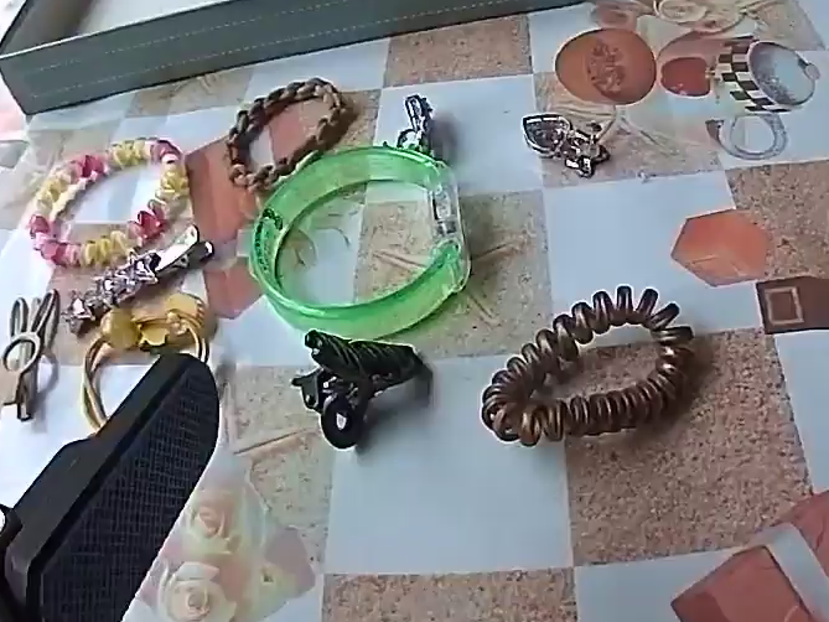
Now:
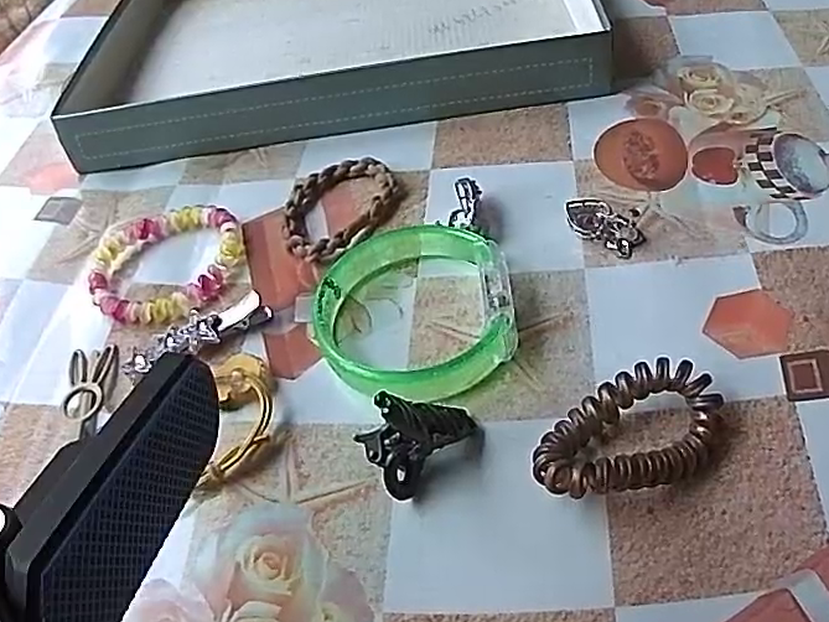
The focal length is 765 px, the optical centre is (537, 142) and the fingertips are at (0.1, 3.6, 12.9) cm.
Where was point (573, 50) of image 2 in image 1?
out of view
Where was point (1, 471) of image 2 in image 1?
out of view
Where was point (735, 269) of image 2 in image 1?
[707, 187]
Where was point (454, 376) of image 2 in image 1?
[400, 309]
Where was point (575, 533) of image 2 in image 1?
[530, 482]
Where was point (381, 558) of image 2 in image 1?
[322, 512]
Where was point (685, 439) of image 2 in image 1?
[650, 376]
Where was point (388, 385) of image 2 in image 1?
[328, 323]
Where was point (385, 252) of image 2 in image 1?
[331, 177]
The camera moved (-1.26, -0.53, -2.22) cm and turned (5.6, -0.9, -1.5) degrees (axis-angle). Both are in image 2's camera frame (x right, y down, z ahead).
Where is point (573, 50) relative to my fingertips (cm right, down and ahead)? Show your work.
Same point in image 1: out of view, so can't triangulate
Depth ≈ 36.0 cm
Right of the camera = (x - centre x) · depth / focal length = (573 - 537) · 36.0 / 765 = 1.7 cm
Down from the camera = (y - centre y) · depth / focal length = (50 - 142) · 36.0 / 765 = -4.3 cm
From the fingertips = (right, down, depth) - fingertips = (1.7, -4.3, 36.0) - (0.1, 3.6, 12.9) = (1.6, -7.9, 23.1) cm
If I closed now, would that point be between the fingertips? no
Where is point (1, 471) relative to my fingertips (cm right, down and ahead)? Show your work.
Same point in image 1: out of view, so can't triangulate
Depth ≈ 20.9 cm
Right of the camera ≈ -19.6 cm
Down from the camera ≈ 12.0 cm
From the fingertips = (right, down, depth) - fingertips = (-19.6, 12.0, 20.9) - (0.1, 3.6, 12.9) = (-19.7, 8.4, 8.0) cm
If I closed now, would that point be between the fingertips? no
